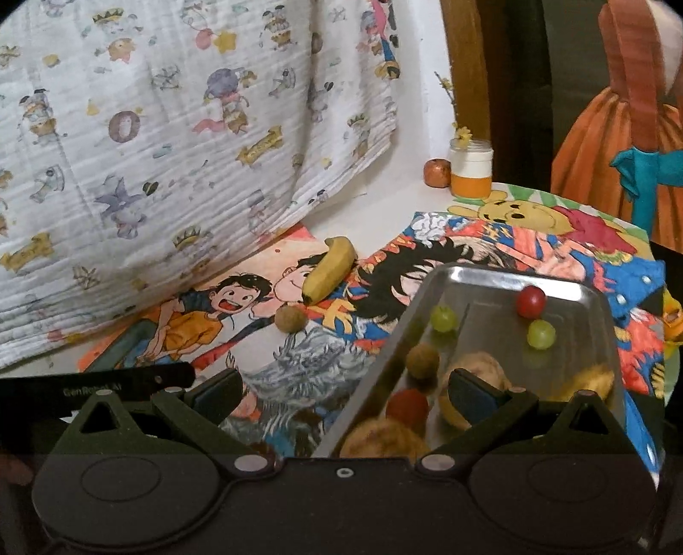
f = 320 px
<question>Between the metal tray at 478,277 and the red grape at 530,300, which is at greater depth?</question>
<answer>metal tray</answer>
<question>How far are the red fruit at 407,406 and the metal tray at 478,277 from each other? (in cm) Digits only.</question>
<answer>19.3</answer>
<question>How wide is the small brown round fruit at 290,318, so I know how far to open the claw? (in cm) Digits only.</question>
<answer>3.1</answer>
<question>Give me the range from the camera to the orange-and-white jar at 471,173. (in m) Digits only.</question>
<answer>0.505</answer>
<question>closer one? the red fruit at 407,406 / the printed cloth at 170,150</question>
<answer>red fruit</answer>
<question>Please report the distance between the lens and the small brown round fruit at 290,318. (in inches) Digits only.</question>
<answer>11.7</answer>
